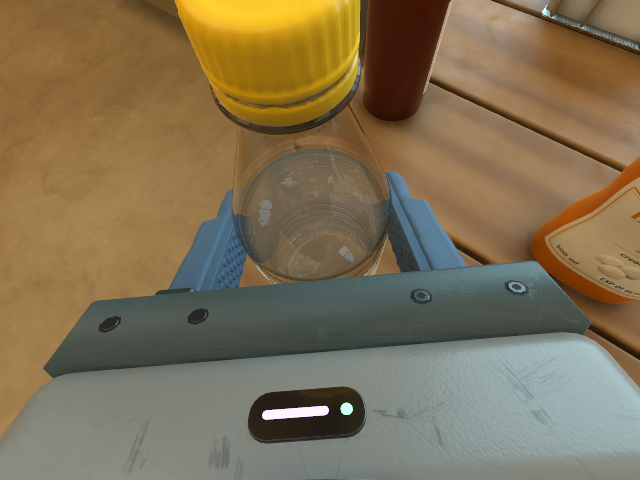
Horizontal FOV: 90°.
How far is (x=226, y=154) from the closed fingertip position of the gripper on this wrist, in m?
1.20

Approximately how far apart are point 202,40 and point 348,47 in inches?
0.95

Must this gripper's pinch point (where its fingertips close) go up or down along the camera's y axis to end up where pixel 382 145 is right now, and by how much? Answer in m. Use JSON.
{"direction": "up", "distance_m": 0.072}

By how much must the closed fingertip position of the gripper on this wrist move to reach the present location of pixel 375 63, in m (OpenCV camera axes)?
(0.050, -0.129, 0.111)

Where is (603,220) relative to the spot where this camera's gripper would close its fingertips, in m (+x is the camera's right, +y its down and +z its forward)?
(0.175, 0.009, 0.033)

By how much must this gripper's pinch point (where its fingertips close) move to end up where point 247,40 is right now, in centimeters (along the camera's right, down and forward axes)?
(-0.8, -0.8, -11.5)

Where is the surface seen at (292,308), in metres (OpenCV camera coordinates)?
(-0.006, 0.015, 0.072)

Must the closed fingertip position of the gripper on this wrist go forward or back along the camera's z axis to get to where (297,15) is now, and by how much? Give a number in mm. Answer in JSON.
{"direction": "back", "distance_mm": 116}

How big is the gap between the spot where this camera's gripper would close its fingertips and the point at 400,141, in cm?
19.3

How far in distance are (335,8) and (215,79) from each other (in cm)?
2.4

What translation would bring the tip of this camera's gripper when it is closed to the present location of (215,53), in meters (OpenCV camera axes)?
(-0.014, -0.008, -0.112)

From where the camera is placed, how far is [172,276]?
3.590 ft

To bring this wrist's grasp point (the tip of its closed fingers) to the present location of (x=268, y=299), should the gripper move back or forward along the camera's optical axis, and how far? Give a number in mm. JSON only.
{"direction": "back", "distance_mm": 87}

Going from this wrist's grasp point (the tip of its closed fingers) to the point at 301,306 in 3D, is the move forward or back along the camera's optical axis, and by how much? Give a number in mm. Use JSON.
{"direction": "back", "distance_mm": 90}

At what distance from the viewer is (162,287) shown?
1.08 meters

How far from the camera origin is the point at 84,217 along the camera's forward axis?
120.4cm

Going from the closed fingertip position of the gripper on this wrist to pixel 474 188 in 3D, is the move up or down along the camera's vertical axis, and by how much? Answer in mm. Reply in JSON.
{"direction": "up", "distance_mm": 26}

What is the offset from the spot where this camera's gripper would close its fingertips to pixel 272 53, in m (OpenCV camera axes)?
(-0.004, -0.007, -0.114)

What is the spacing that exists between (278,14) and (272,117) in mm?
17

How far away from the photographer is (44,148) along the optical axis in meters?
1.34
